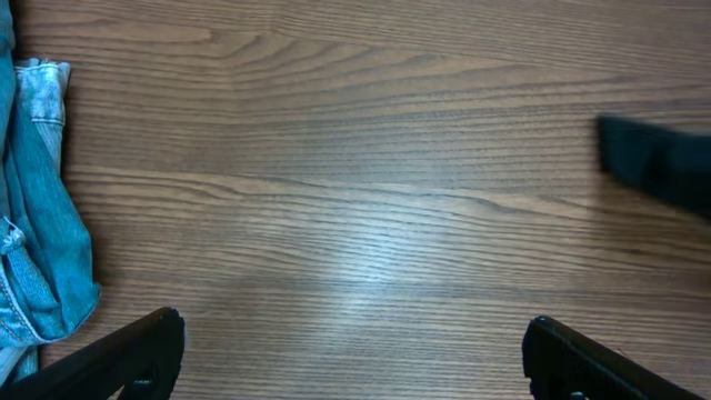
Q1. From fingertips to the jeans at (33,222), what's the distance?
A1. 220 mm

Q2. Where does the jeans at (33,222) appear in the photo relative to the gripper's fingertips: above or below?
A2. above

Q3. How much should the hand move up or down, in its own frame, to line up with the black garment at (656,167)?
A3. down: 29 mm

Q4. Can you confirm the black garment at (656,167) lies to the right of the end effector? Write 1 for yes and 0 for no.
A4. 1

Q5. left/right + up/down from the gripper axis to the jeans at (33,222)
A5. left: 188 mm, then down: 31 mm

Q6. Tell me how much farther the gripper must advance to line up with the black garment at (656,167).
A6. 198 mm

